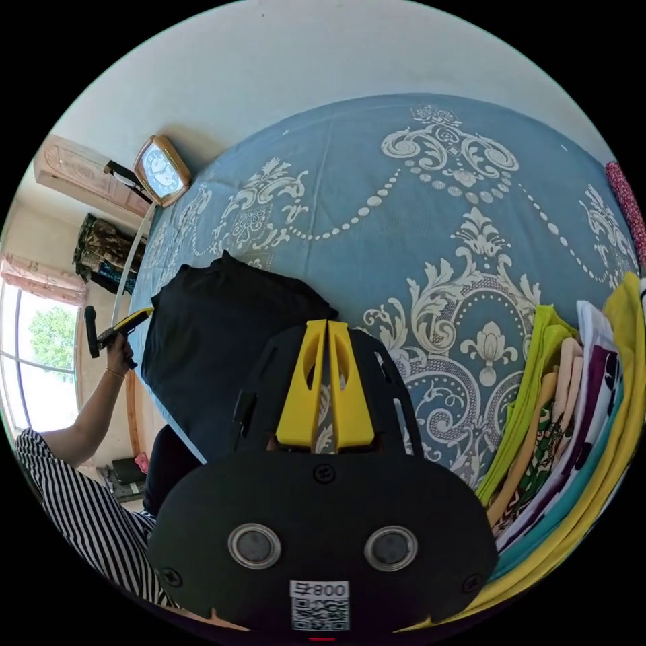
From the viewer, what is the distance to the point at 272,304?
30.9 centimetres

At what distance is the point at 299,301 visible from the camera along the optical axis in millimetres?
290

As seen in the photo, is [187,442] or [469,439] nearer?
[469,439]

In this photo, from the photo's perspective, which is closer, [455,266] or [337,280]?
[455,266]

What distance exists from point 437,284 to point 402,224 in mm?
112

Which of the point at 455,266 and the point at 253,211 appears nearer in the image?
the point at 455,266

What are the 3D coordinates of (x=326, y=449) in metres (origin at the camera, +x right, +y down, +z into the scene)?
(0.000, 0.177, 0.244)

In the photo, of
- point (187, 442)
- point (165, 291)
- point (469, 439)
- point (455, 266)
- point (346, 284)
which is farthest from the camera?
point (165, 291)

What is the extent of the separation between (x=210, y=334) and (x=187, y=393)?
188mm

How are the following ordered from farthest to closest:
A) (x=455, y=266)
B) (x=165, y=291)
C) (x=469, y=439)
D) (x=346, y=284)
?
1. (x=165, y=291)
2. (x=346, y=284)
3. (x=455, y=266)
4. (x=469, y=439)

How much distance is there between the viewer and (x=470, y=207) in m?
0.206

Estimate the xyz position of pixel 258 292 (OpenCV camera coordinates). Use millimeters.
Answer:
(-122, -65, 327)

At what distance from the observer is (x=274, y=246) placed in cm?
35.5

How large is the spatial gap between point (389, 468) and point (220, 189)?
0.855 metres

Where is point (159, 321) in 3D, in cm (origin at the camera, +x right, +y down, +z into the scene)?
(-62.5, -2.6, 54.7)

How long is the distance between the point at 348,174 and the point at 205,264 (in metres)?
0.445

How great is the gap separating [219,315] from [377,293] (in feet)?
1.057

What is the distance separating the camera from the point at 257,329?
31.3cm

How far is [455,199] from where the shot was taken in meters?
0.218

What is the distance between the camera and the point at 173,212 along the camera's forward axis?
2.525 feet

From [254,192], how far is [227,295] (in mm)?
315

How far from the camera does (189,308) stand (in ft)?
1.435

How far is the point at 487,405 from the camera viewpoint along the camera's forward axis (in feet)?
0.556
